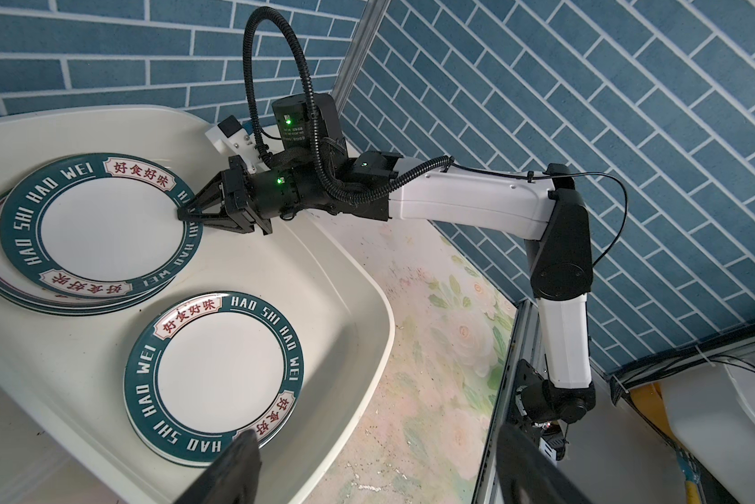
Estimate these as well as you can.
Input: Please report the left/right offset of the teal-rimmed lettered white plate near 215,364 from the gripper.
[1] right 0.186 meters
[2] left 0.186 meters
Output: [2]
Input: Tell me how much farther the gripper must advance to line up with the teal-rimmed lettered white plate near 215,364.
[1] 0.211 meters
[2] 0.105 meters
Output: [1]
